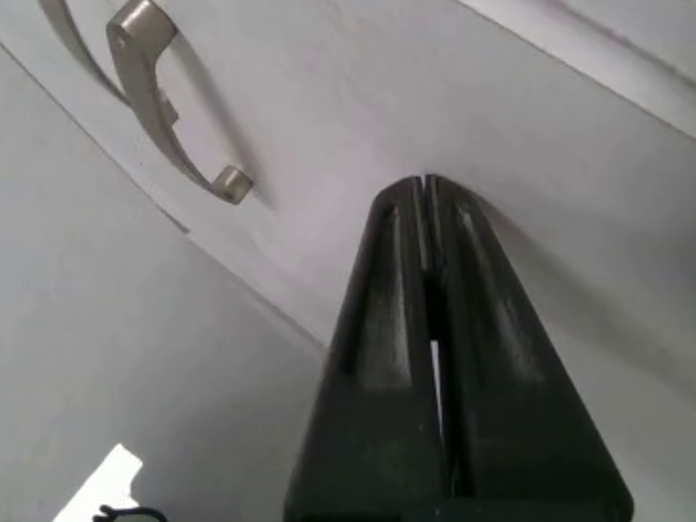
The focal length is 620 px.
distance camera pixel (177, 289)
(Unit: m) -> 0.866 m
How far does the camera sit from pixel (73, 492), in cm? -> 85.1 cm
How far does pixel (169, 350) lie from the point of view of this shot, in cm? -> 85.7 cm
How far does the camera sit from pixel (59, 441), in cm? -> 85.9 cm
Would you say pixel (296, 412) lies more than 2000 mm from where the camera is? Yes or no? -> no
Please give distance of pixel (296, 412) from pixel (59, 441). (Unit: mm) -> 326 mm
